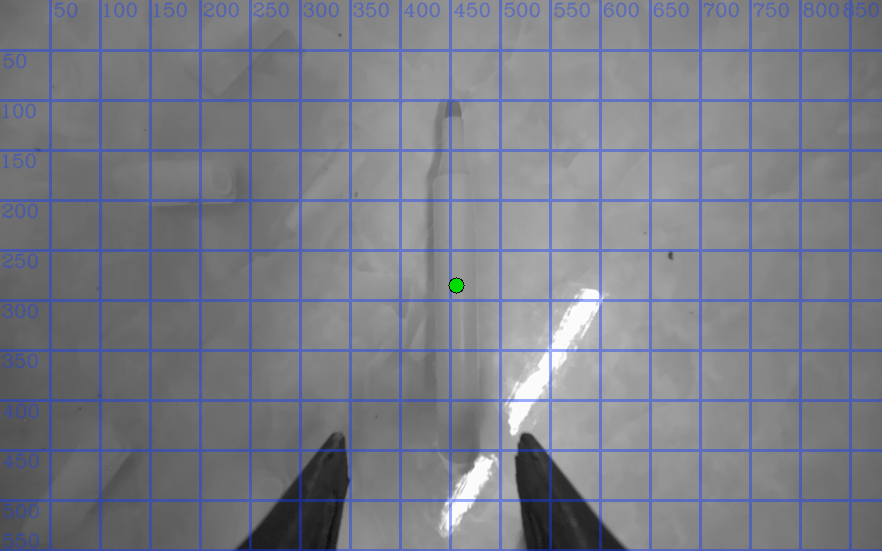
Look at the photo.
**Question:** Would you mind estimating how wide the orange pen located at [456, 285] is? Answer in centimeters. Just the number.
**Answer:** 1.5

